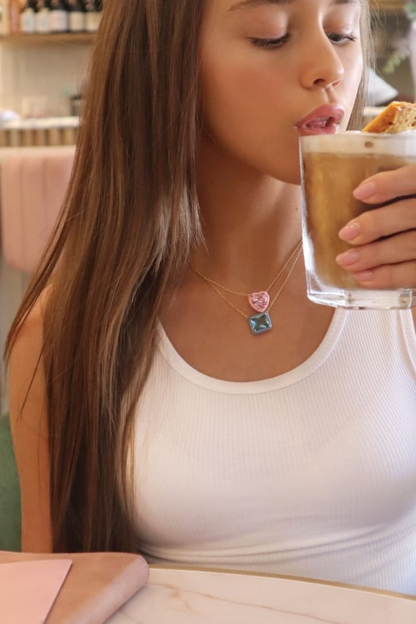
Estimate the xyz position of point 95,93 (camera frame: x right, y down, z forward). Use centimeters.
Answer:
(-14, -26, 115)

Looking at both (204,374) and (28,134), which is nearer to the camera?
(204,374)

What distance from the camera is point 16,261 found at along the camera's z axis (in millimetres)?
3101

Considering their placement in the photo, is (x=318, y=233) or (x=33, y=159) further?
(x=33, y=159)

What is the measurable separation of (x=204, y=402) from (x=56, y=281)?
0.27 metres

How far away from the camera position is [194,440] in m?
1.02

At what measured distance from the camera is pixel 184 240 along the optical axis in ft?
3.80

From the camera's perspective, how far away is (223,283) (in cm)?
117

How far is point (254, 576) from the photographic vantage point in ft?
2.53

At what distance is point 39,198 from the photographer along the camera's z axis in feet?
9.70

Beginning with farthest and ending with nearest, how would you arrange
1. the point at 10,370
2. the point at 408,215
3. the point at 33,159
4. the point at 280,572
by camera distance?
the point at 33,159 → the point at 10,370 → the point at 280,572 → the point at 408,215

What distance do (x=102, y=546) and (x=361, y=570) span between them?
278 mm

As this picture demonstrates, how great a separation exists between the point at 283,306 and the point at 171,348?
0.14 m

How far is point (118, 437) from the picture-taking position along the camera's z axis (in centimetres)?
106

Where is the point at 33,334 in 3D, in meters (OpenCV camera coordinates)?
(-0.21, 0.03, 1.16)

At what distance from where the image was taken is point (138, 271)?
1110 mm

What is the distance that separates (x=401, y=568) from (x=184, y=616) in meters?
0.41

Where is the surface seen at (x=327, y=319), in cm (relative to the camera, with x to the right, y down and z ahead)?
(14, 1, 110)

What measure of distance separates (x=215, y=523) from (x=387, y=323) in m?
0.29

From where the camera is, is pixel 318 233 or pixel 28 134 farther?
pixel 28 134

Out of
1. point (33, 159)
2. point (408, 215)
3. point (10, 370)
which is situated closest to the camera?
point (408, 215)

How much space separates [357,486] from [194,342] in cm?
25

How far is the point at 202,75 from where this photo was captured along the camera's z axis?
1.04m
